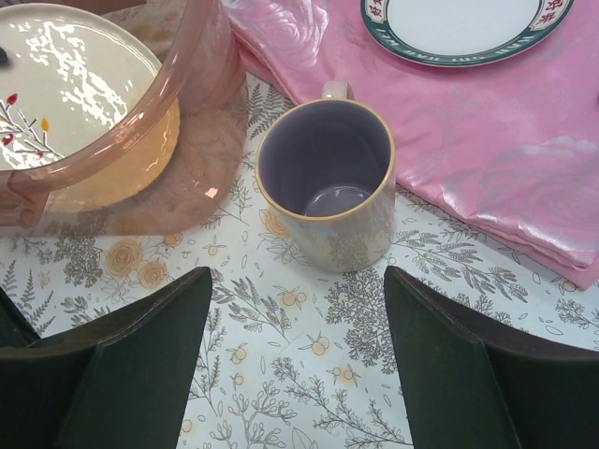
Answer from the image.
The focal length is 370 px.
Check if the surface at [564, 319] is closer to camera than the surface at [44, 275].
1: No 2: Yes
2
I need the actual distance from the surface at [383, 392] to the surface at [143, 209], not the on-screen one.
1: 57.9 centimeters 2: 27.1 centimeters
2
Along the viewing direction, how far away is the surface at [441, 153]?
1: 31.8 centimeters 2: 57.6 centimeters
1
